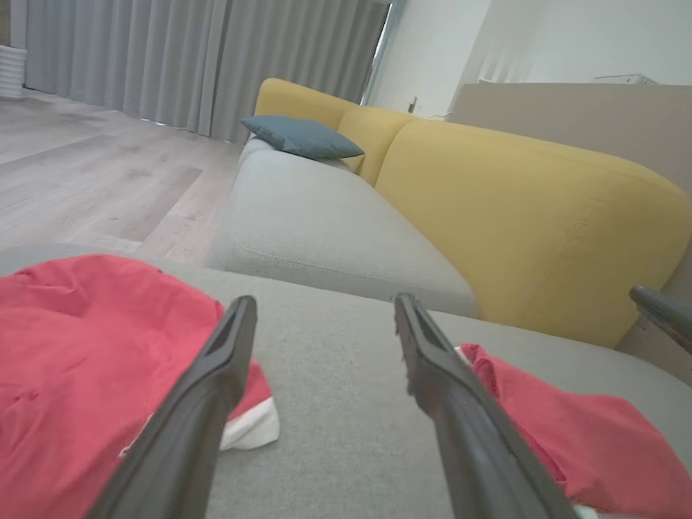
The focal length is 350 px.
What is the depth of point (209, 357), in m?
0.08
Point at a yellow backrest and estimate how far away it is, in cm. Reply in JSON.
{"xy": [558, 224], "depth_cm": 65.4}
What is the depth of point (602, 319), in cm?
71.0
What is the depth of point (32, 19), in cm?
285.8
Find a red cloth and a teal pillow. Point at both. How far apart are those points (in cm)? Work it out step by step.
Red cloth: pixel (606, 455), depth ≈ 25.9 cm
Teal pillow: pixel (302, 138), depth ≈ 163.9 cm
Gap across the image ≈ 83.7 cm
Depth gap = 163.9 - 25.9 = 138.0 cm
Straight-line distance = √(gap across the image² + depth gap²) = √(83.7² + 138.0²) = 161.4 cm
